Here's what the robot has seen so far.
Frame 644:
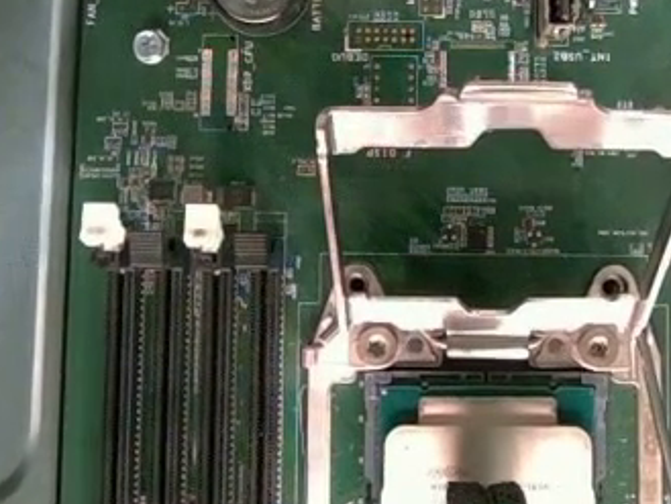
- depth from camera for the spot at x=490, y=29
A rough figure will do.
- 17 centimeters.
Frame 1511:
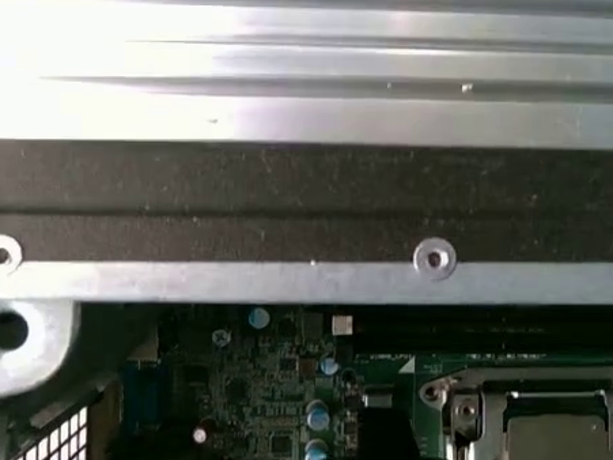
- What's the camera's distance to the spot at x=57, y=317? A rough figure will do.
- 6 centimeters.
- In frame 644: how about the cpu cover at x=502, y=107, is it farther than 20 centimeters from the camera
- Nope.
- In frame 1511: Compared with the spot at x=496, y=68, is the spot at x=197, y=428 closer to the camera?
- Yep.
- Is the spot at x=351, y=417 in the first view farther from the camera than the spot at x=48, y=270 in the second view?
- Yep.
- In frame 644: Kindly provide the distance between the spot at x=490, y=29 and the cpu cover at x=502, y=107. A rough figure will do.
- 7 centimeters.
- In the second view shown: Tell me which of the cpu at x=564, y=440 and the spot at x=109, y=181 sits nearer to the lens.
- The spot at x=109, y=181.
